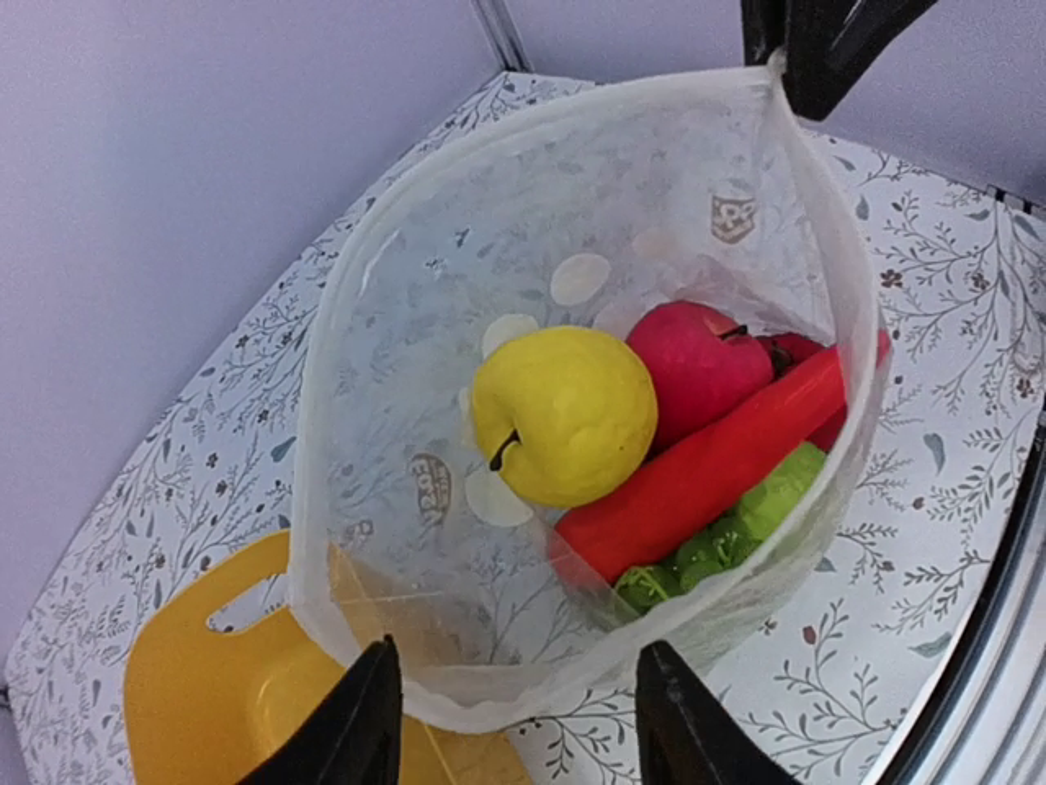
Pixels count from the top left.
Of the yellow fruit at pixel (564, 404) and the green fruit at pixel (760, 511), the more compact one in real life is the green fruit.
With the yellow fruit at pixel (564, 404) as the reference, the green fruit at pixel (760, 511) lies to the right in the picture.
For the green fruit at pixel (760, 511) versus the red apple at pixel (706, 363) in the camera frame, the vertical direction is down.
